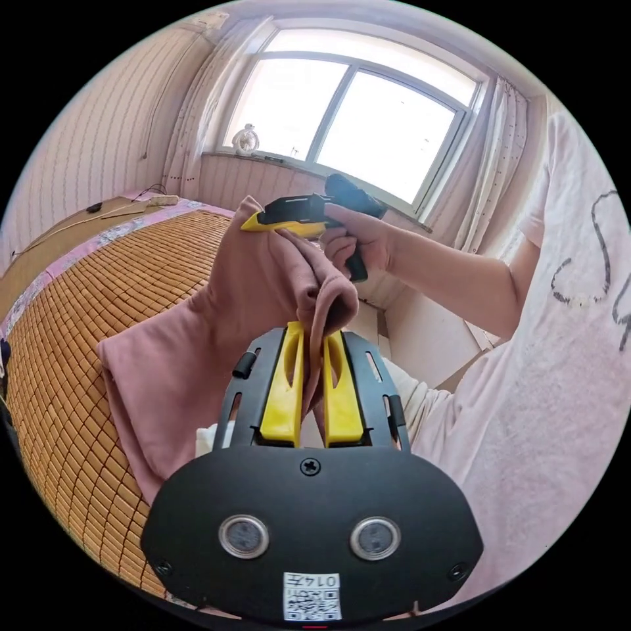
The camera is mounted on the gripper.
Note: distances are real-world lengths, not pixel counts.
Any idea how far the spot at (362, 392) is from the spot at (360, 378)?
~0.8 cm

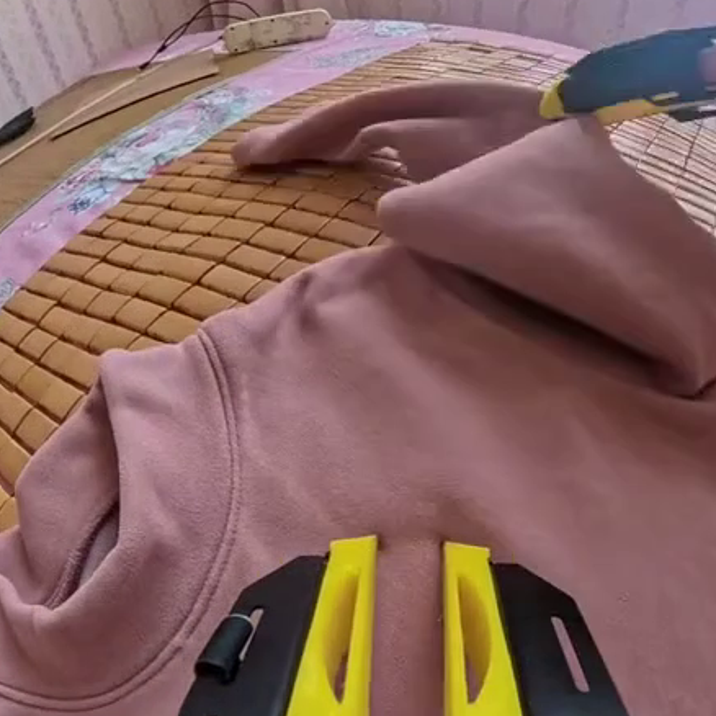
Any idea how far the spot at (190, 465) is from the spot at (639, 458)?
~18.6 cm

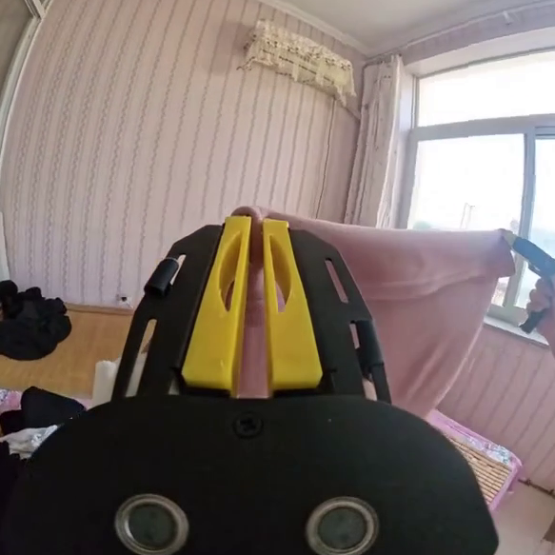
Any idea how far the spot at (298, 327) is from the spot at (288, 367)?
~1.3 cm

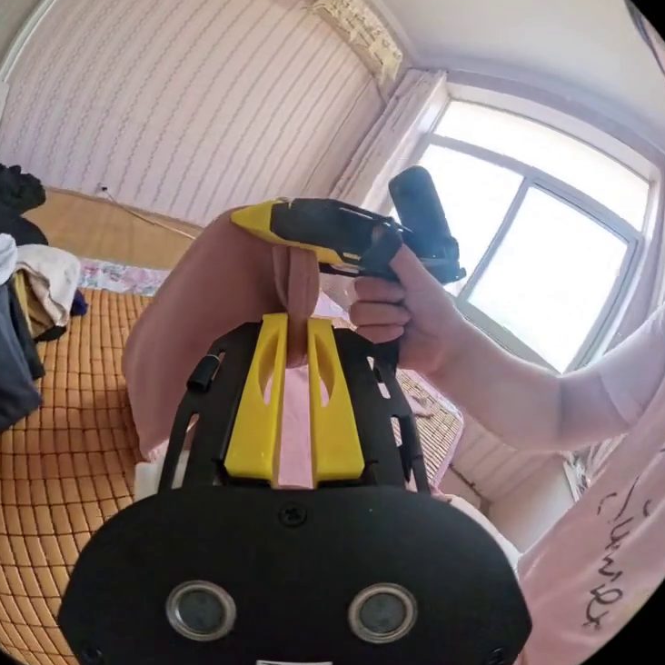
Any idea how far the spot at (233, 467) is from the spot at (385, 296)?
~15.0 cm

